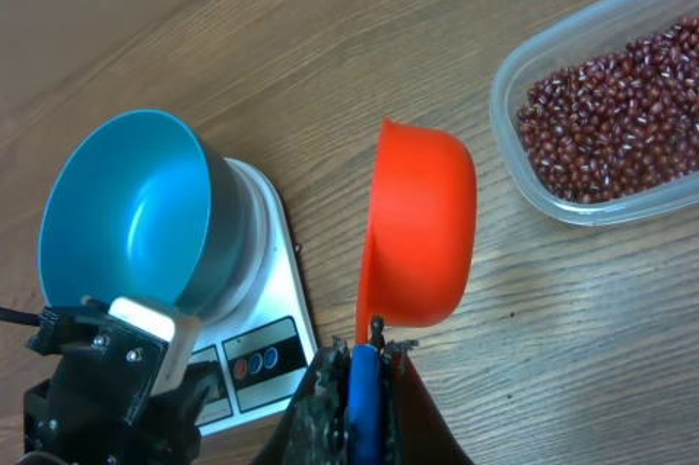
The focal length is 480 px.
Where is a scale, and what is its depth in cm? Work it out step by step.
Position in the image: (256, 340)
Edges: (241, 423), (280, 201)
Size in pixels = √((280 − 241)² + (423 − 201)²) = 225 px
Real size ≈ 17.3 cm
Depth = focal length × real size / size in pixels = 480 × 17.3 / 225 = 36.9 cm
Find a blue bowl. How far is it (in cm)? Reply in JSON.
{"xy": [142, 238], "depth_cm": 40.4}
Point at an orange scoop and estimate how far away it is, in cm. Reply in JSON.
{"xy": [421, 207], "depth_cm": 10.0}
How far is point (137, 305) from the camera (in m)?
0.237
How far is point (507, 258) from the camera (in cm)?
32.5
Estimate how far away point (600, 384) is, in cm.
28.6
